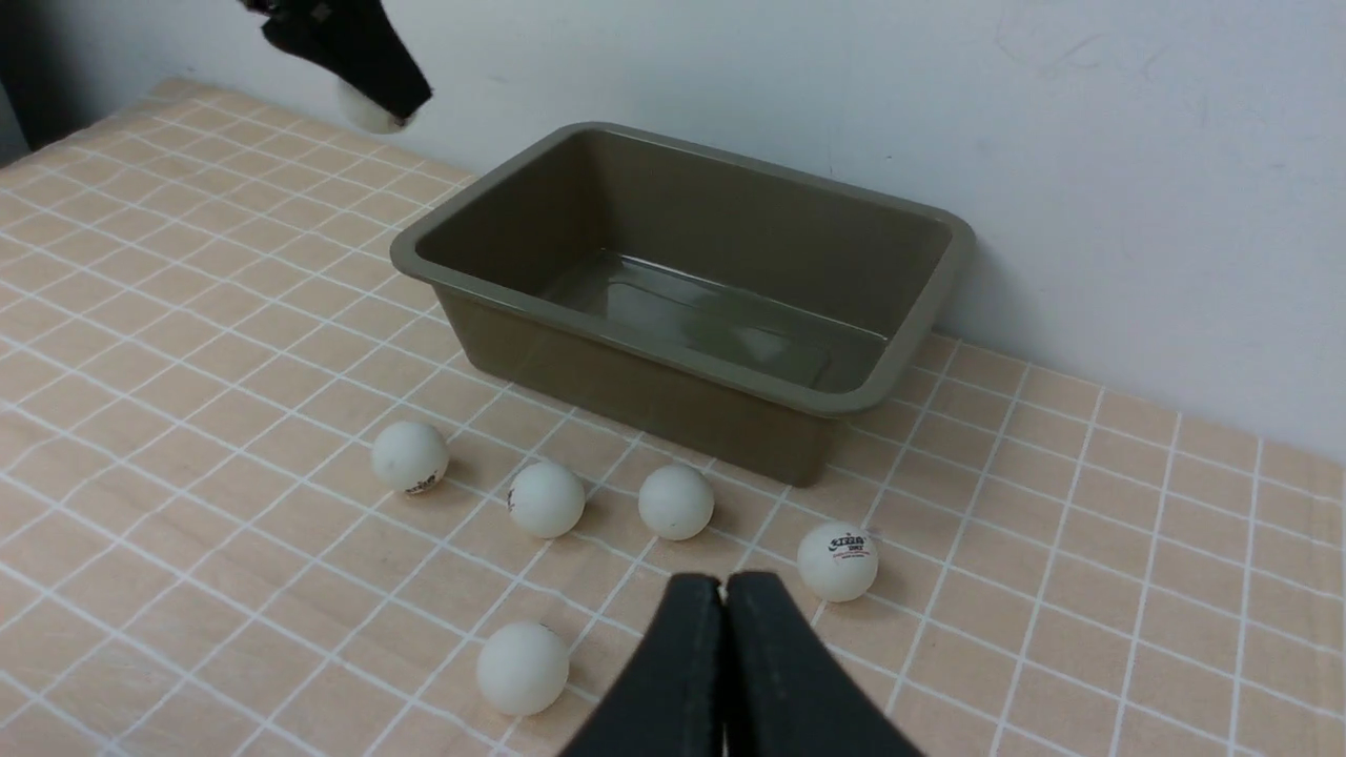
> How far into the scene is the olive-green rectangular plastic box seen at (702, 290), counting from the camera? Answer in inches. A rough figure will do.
It's roughly 27 in from the lens.
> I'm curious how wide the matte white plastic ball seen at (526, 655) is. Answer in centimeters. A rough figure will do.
That'd be about 4 cm.
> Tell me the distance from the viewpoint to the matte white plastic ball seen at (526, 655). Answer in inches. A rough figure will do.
About 16 in from the camera.
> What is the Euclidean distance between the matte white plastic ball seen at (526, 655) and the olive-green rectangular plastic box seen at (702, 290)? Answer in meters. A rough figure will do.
I'd say 0.35 m.
